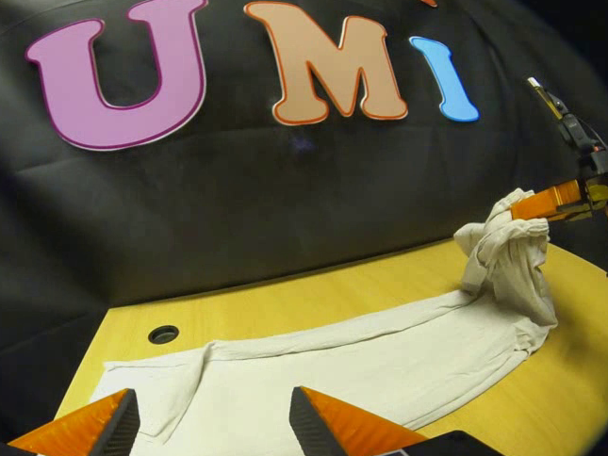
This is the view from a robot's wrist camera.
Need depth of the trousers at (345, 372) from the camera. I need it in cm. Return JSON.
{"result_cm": 31.6}
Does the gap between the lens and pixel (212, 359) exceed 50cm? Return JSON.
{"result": false}
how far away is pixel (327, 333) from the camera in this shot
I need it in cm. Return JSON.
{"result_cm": 39.4}
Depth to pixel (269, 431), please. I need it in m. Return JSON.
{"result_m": 0.226}
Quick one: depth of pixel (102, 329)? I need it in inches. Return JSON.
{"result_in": 16.6}
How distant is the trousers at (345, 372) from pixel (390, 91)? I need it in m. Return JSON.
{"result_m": 0.599}
